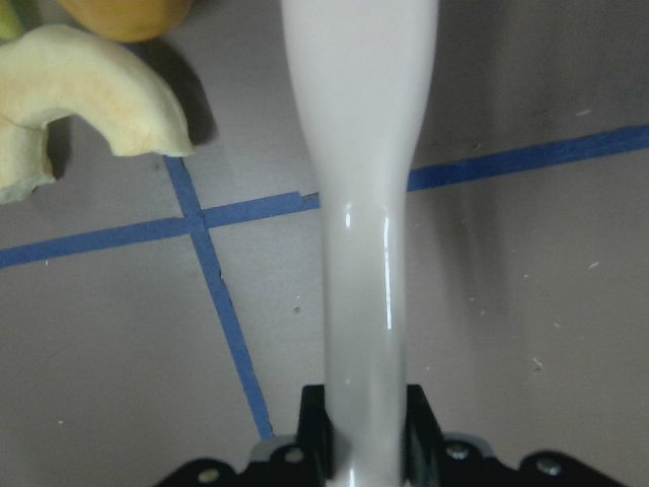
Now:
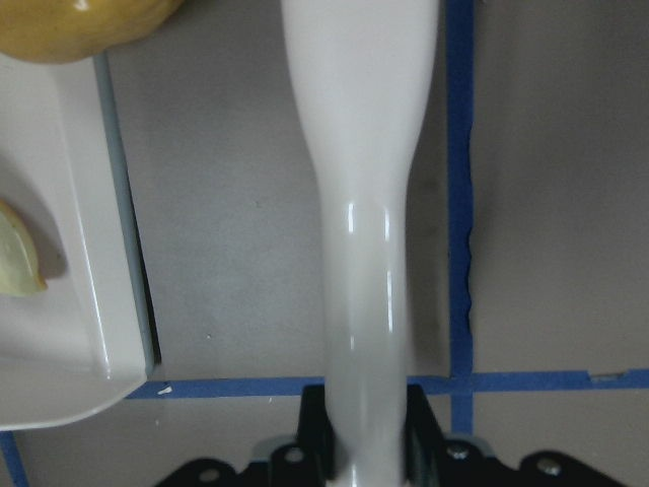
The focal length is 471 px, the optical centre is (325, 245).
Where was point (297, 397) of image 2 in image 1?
[69, 257]
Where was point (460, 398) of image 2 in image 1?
[201, 236]
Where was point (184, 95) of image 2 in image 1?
out of view
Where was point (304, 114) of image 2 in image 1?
moved
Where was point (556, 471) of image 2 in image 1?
on the gripper
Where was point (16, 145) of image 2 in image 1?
out of view
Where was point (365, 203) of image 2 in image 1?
moved
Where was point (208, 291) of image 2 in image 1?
out of view
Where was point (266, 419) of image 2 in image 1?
[51, 283]
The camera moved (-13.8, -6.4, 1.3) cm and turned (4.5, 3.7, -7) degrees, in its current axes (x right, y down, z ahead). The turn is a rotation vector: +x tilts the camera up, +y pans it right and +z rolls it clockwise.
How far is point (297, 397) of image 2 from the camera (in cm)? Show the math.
Match in image 1: (69, 257)
Lens distortion: small
Corrected for the turn = (69, 257) rotated by (-4.5, -3.7, 7) degrees = (26, 261)
Shift in x = 26 - 297 = -271 px
Pixels from centre = 26 - 325 = -299 px
Depth = (focal length * move right - pixels from centre * move ahead) / shift = (471 * (-13.8) - (-299) * 1.3) / (-271) = (-6499.8 - (-388.7)) / (-271) = -6111.1 / (-271) = 22.6 cm
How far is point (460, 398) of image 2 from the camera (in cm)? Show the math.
Match in image 1: (201, 236)
Lens distortion: small
Corrected for the turn = (201, 236) rotated by (-4.5, -3.7, 7) degrees = (168, 256)
Shift in x = 168 - 460 = -292 px
Pixels from centre = 168 - 325 = -157 px
Depth = (focal length * move right - pixels from centre * move ahead) / shift = (471 * (-13.8) - (-157) * 1.3) / (-292) = (-6499.8 - (-204.1)) / (-292) = -6295.7 / (-292) = 21.6 cm
